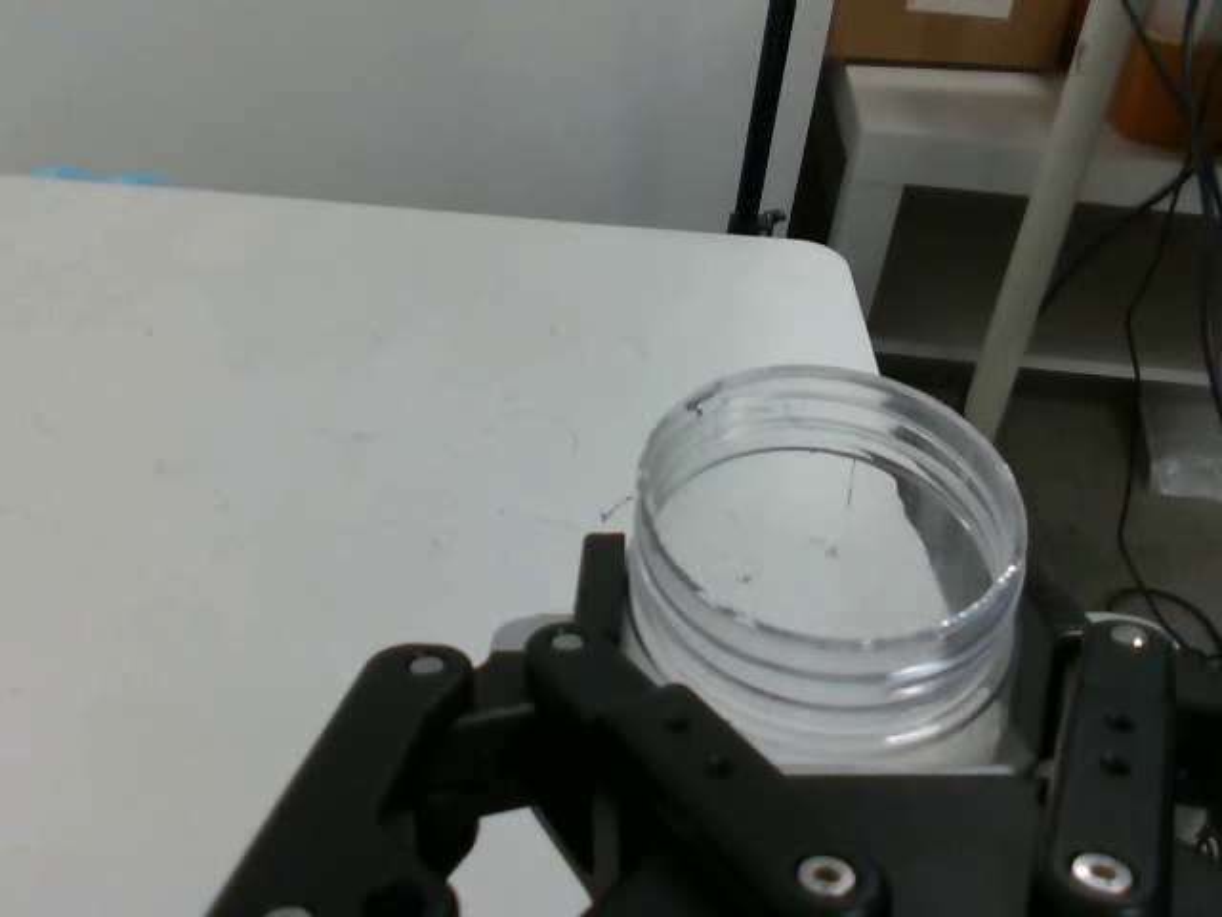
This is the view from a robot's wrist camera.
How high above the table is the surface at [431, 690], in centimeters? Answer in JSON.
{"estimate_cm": 24.5}

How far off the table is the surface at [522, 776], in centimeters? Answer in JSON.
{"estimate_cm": 23.0}

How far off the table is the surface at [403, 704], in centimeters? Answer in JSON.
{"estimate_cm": 24.6}

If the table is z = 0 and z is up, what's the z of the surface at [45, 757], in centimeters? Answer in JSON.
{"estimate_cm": 0.0}

